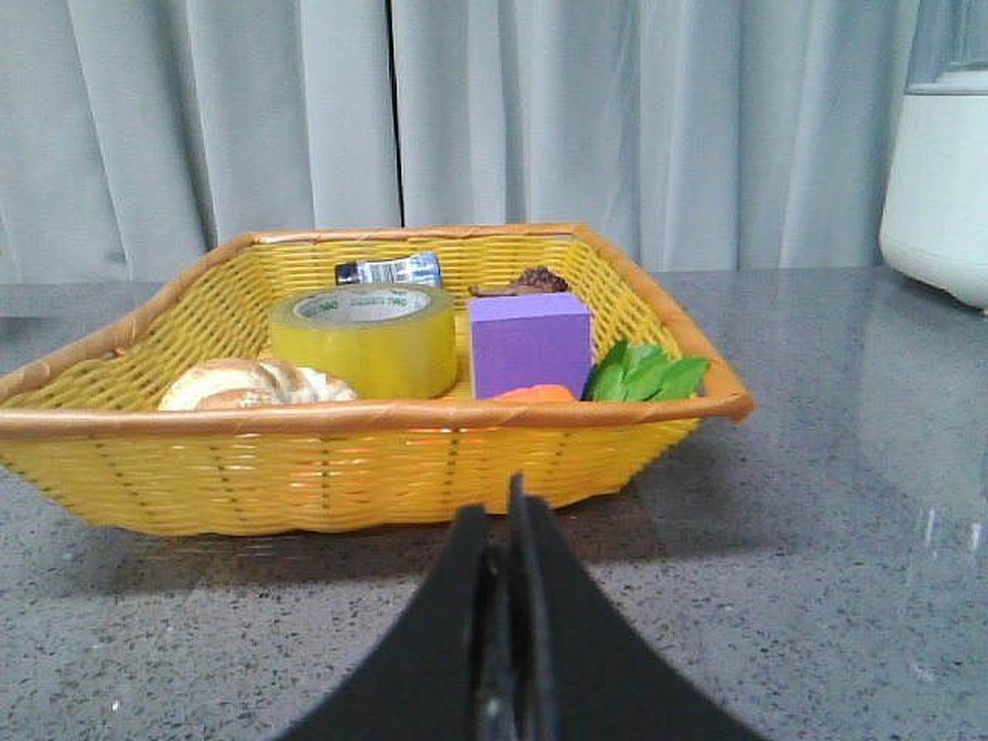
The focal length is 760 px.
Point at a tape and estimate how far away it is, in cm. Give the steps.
Pixel: (378, 335)
Edge pixels: (272, 341), (454, 341)
Apparent span = 454 - 272 = 182 px
True span ≈ 10.4 cm
Depth = focal length × true span / apparent span = 760 × 10.4 / 182 = 43.4 cm
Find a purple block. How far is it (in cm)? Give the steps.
Pixel: (530, 340)
Edge pixels: (472, 350), (592, 343)
Apparent span = √((592 - 472)² + (350 - 343)²) = 120 px
True span ≈ 6.0 cm
Depth = focal length × true span / apparent span = 760 × 6.0 / 120 = 38.0 cm
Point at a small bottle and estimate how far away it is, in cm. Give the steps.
Pixel: (417, 269)
Edge pixels: (335, 268), (439, 268)
Apparent span = 439 - 335 = 104 px
True span ≈ 7.9 cm
Depth = focal length × true span / apparent span = 760 × 7.9 / 104 = 57.7 cm
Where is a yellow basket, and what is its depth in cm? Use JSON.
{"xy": [351, 463], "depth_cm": 27.4}
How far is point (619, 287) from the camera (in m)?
0.461
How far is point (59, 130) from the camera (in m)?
0.737
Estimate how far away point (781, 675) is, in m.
0.243
